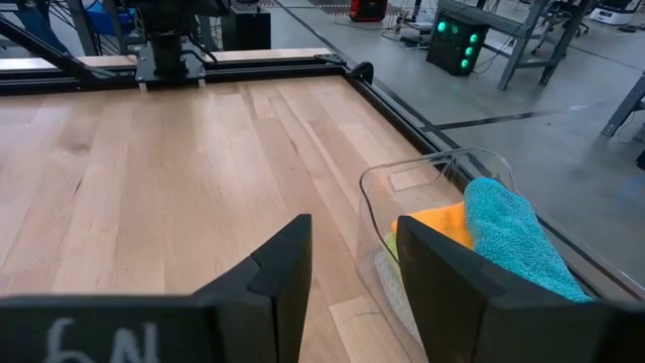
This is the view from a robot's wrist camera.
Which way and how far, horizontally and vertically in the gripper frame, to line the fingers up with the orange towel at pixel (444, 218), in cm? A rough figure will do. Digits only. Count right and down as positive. 10, 9
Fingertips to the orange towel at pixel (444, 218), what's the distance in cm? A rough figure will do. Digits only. 23
